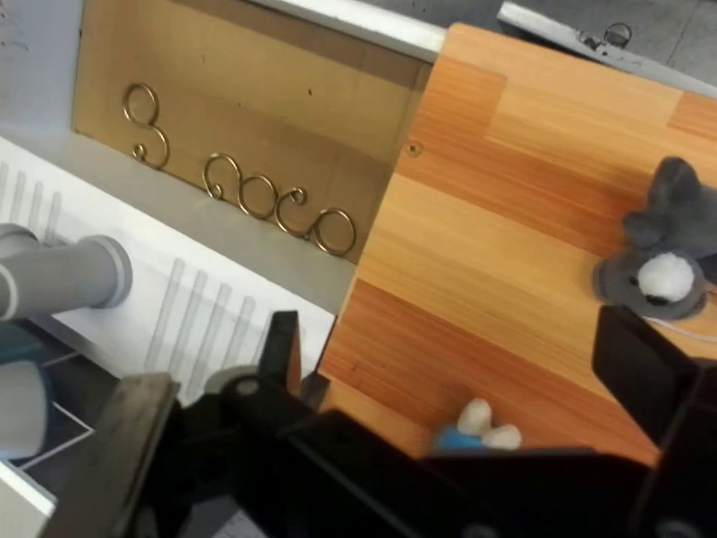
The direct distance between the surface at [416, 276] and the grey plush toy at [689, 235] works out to 12.7 centimetres.
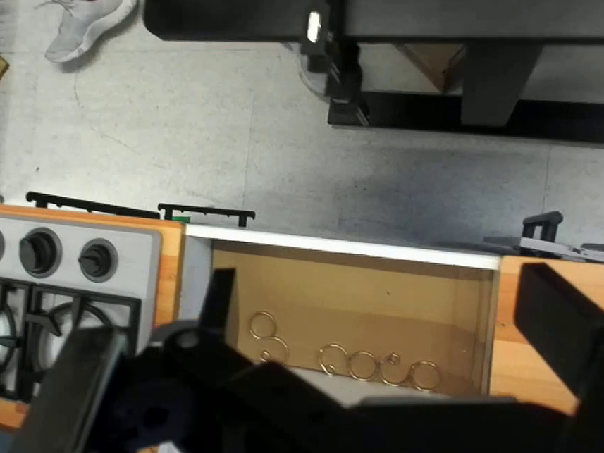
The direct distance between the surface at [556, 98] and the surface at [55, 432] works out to 113.0 centimetres.
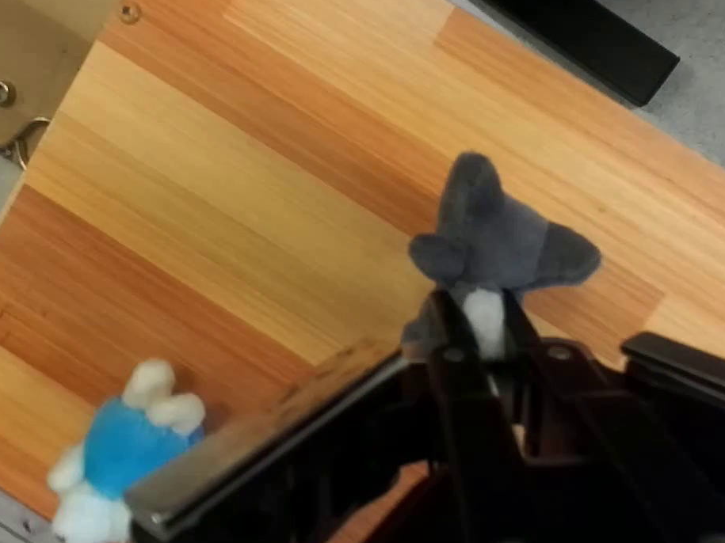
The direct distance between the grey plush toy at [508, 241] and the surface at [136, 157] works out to 14.4 centimetres.
